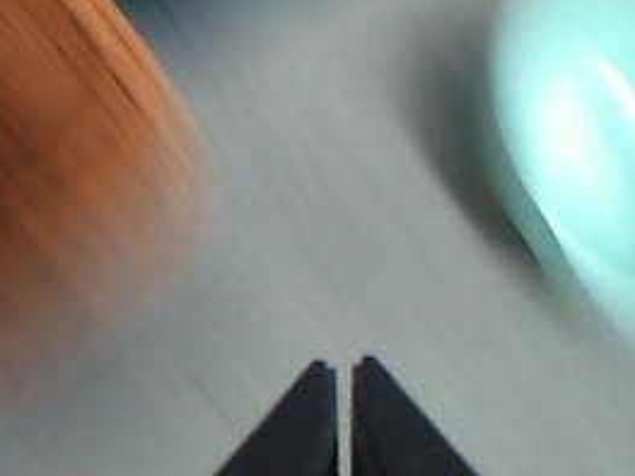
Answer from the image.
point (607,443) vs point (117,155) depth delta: 2.8 inches.
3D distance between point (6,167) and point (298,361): 4.3 inches.
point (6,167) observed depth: 13.4 inches.
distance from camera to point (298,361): 14.1 inches.
